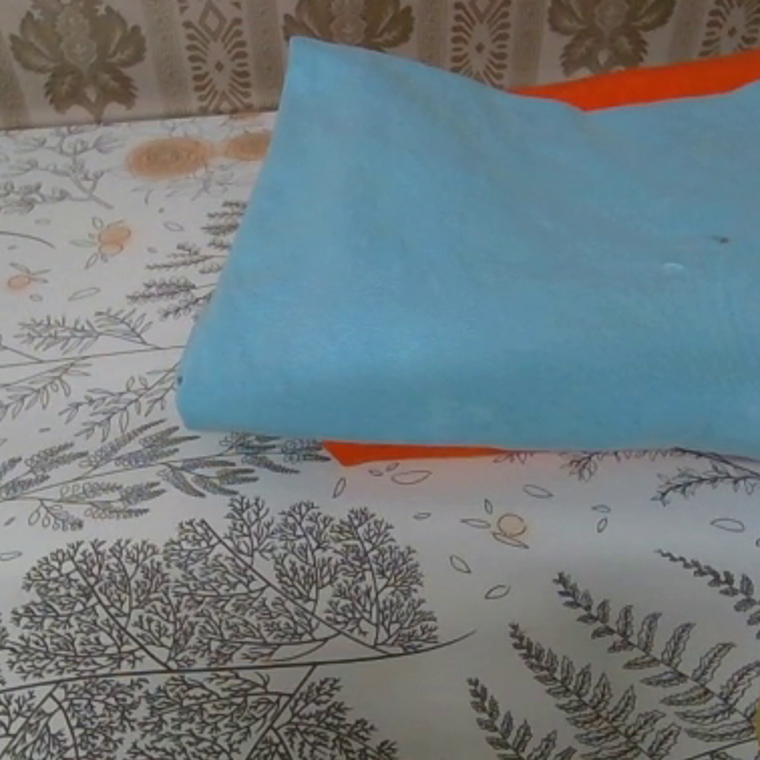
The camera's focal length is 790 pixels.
Question: How far is the t-shirts located at <580, 258> from me, looking through this camera?
Answer: 23.4 centimetres

Question: Which way is the t-shirts located at <580, 258>, left or right of the gripper jaws?
Answer: right

